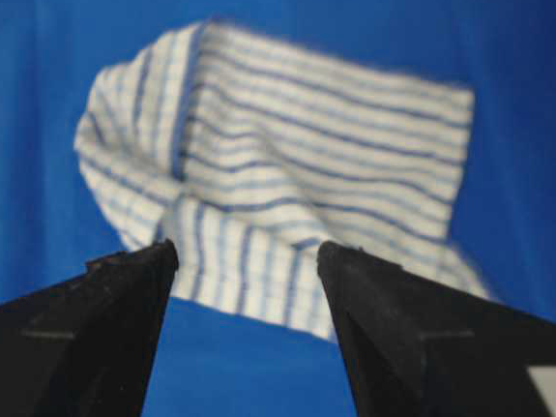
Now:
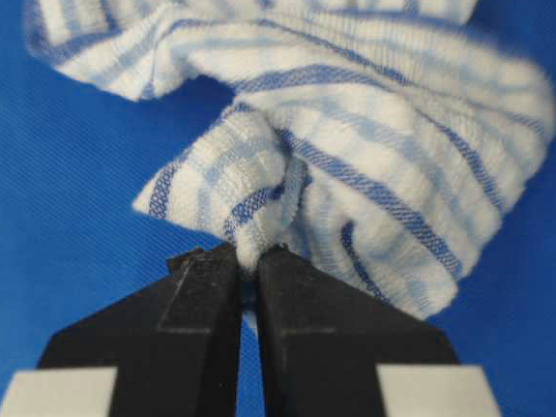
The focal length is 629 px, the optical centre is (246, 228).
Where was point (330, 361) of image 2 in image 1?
on the gripper
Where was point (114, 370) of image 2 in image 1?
on the gripper
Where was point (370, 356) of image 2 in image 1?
on the gripper
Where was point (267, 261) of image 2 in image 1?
on the gripper
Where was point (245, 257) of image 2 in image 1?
moved
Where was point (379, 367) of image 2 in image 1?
on the gripper
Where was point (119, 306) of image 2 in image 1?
on the gripper
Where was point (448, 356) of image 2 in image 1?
on the gripper
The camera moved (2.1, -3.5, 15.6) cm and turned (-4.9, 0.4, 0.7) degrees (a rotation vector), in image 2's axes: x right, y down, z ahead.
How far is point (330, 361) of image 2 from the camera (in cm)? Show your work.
Same point in image 1: it moves with the camera, so can't triangulate
Depth by eye ≈ 8.1 cm
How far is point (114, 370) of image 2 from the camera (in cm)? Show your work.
Same point in image 1: it moves with the camera, so can't triangulate
Depth by eye ≈ 7.8 cm
